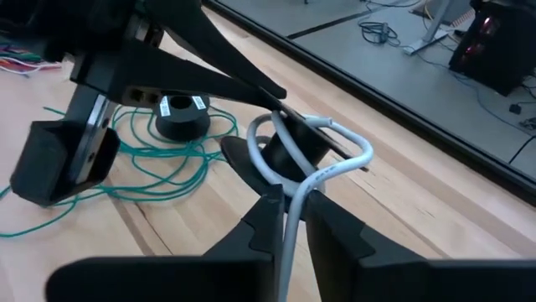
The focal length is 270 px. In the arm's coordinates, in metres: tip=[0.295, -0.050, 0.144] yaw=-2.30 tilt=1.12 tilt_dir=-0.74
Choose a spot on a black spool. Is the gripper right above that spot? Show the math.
Black spool: pixel (277, 157)
Where the gripper would land: below the picture
Error right in the picture ≈ -0.006 m
Error up in the picture ≈ 0.027 m
Picture right, in the arm's axes = (cos(yaw), sin(yaw)) = (cos(-2.30), sin(-2.30)) = (-0.666, -0.746)
Picture up, in the arm's axes = (-sin(yaw), cos(yaw)) = (0.746, -0.666)
Move = error right · picture right + error up · picture up = -0.006 · (-0.666, -0.746) + 0.027 · (0.746, -0.666) = (0.024, -0.014) m
Goal = tip + move = (0.295, -0.050) + (0.024, -0.014) = (0.319, -0.064) m
Distance to move = √(0.024² + (-0.014)²) = 0.028 m
Lined up (within 0.02 m)? 0.028 ≥ 0.02, so no
